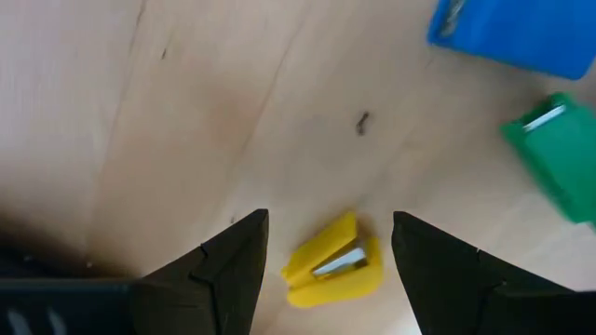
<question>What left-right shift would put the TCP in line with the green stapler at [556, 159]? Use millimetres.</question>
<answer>Should be 63 mm to the right.</answer>
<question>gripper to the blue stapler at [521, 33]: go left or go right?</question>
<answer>Right, as far as I can tell.</answer>
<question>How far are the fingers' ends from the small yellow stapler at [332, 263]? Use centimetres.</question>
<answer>2.0 cm away.</answer>
